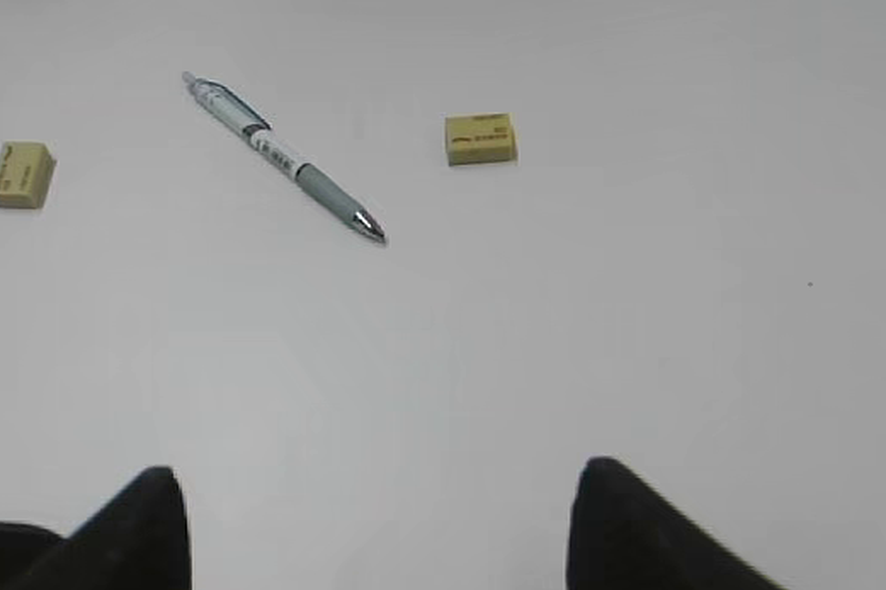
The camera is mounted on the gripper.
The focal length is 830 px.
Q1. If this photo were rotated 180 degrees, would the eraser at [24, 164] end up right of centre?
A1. Yes

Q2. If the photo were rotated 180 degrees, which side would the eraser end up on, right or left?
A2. Right

